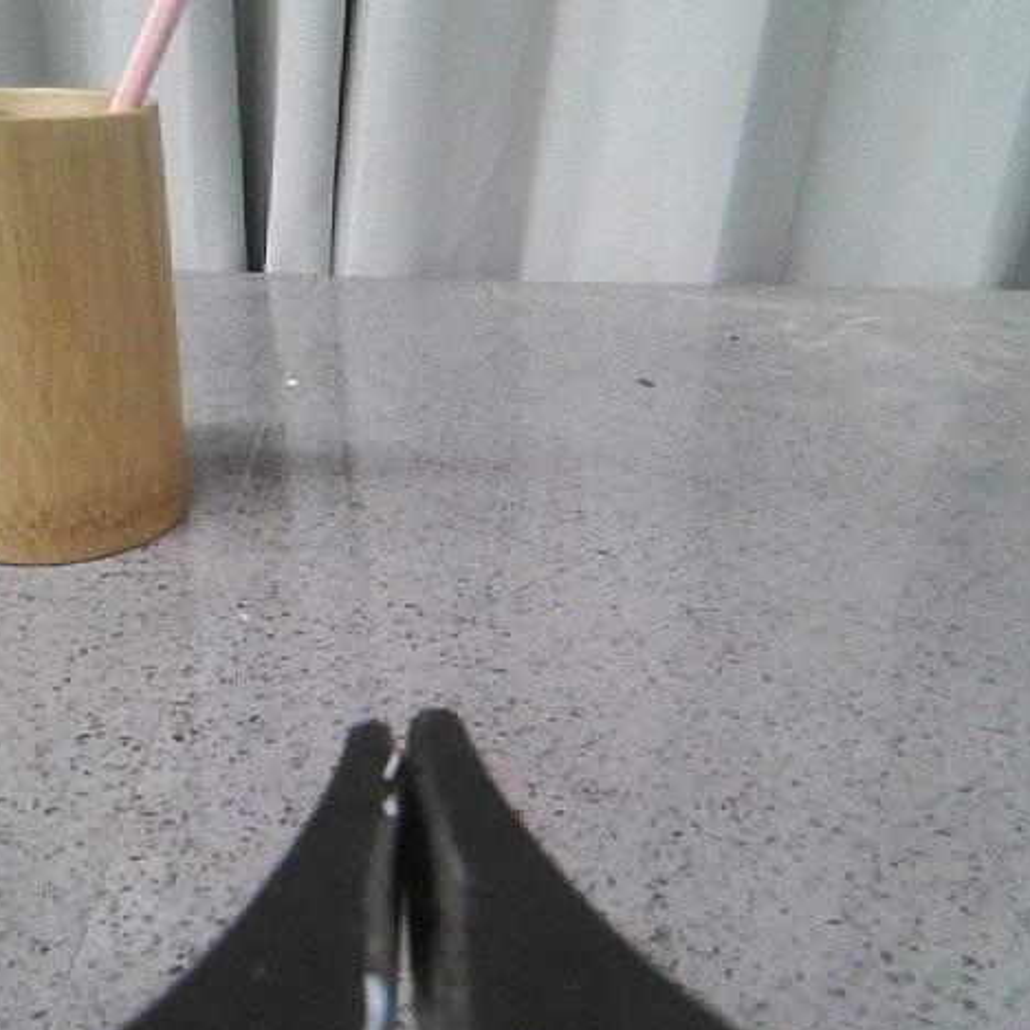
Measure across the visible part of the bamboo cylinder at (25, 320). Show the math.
Physical size: about 14.7 cm
Edges: (6, 88), (46, 562)
Size in pixels = sqrt((46 - 6)^2 + (562 - 88)^2) = 476 px
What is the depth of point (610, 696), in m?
0.27
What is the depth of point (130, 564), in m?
0.33
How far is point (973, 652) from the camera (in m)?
0.30
